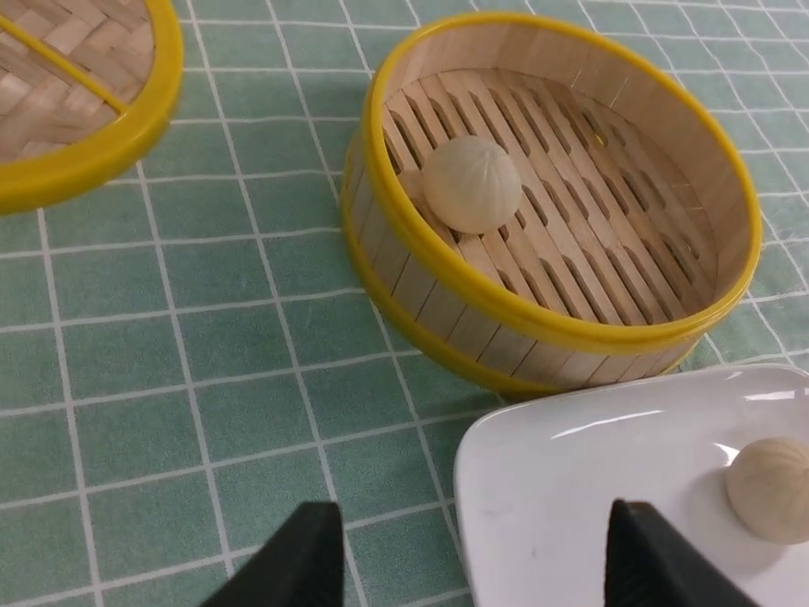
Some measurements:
### Does the basket seen at 577,107 measure wider than 10 centimetres across? Write 1 for yes and 0 for no.
1

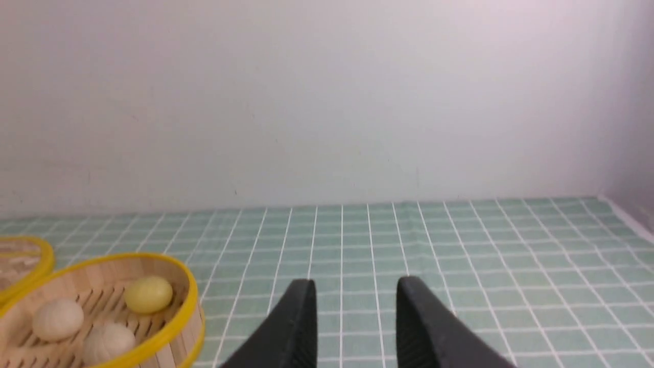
### Does the yellow bun seen at 148,292 measure wider than 8.7 centimetres across? Write 1 for yes and 0 for no.
0

